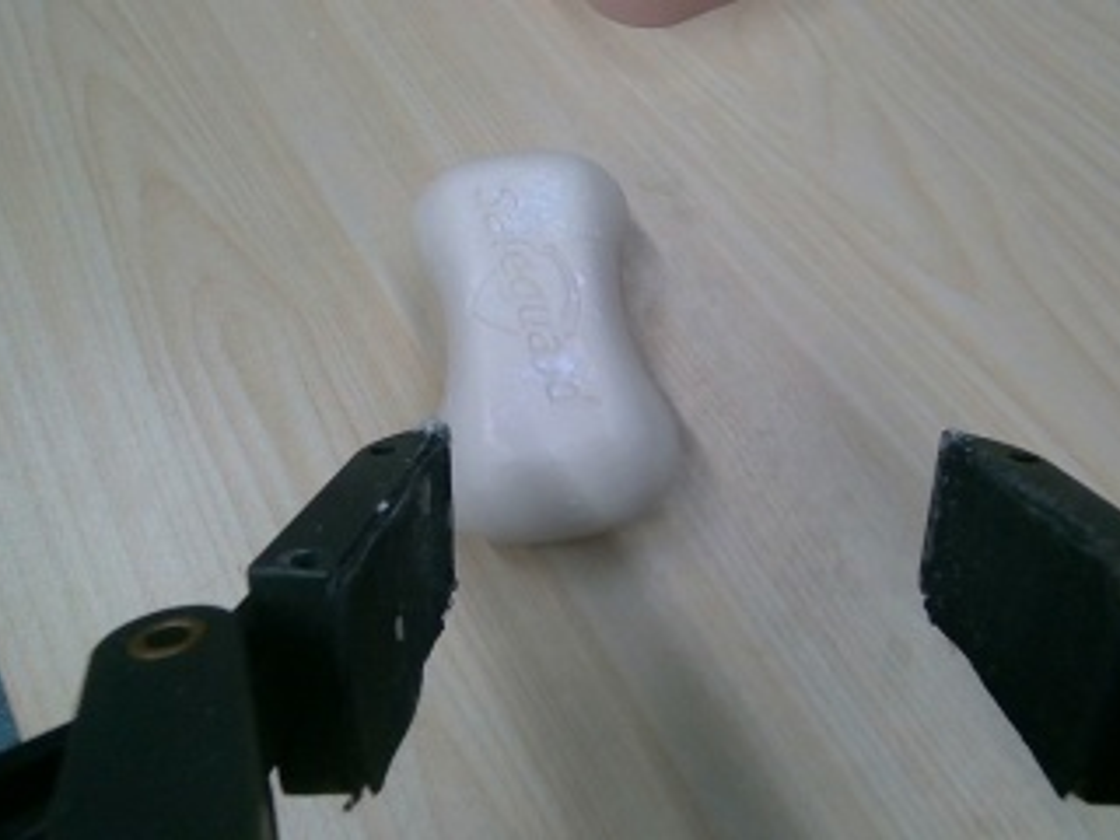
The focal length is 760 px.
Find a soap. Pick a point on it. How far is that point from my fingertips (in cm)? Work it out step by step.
Where the fingertips would meet: at (675, 463), depth ≈ 11.2 cm
Soap: at (551, 369), depth ≈ 15.4 cm
Ahead = object depth − fingertip depth = 15.4 − 11.2 = 4.2 cm
Right of the fingertips ≈ -2.2 cm
Down from the fingertips ≈ -1.7 cm
Straight-line distance = √(ahead² + right² + down²) = √(4.2² + (-2.2)² + (-1.7)²) = 5.0 cm
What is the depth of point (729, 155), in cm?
21.5
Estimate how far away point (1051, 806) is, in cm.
15.9
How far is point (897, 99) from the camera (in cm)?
22.5
